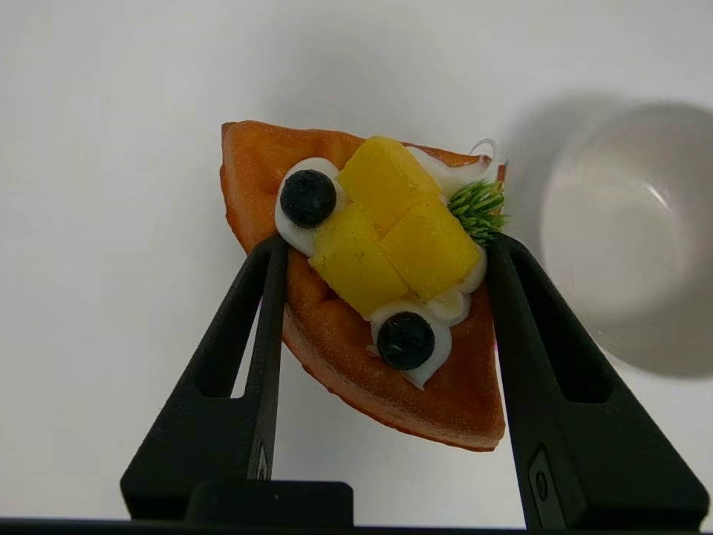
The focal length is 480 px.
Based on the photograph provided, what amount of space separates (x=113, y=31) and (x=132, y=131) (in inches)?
2.48

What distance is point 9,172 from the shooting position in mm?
263

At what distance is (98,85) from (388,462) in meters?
0.279

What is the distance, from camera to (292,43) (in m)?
0.294

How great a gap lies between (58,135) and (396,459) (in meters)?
0.271

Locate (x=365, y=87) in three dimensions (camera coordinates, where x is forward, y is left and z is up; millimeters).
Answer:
(294, -5, 110)

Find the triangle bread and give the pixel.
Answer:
(339, 327)

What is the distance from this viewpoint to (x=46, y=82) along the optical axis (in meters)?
0.271

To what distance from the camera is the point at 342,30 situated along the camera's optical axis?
0.977 ft

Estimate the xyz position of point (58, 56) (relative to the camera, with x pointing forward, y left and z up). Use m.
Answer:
(0.273, 0.175, 0.124)

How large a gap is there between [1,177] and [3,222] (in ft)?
0.085

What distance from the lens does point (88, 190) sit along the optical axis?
267mm

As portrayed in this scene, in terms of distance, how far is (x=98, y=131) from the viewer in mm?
272

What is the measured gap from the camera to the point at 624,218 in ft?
0.938

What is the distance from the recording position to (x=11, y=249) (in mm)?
259

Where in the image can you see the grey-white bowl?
[668, 237]
